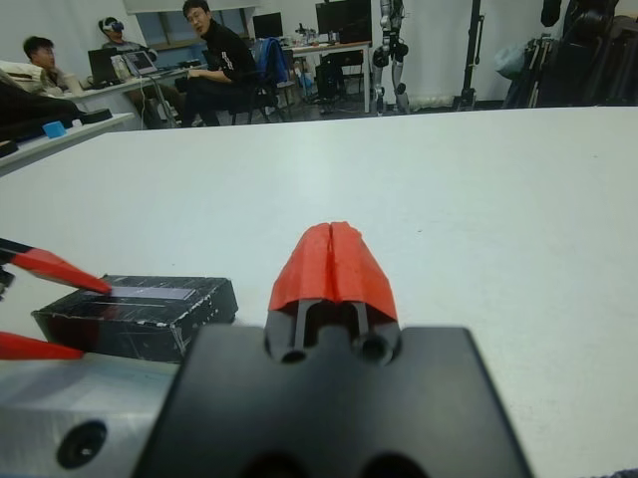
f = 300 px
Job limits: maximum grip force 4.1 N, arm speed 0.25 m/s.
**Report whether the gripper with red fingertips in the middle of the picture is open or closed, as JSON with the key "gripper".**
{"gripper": "closed"}

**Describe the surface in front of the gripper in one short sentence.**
It is a smooth, plain white tabletop.

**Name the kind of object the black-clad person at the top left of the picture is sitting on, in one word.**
Chair

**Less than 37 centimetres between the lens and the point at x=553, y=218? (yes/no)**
Yes.

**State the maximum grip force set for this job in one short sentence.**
The maximum grip force is 4.1 N.

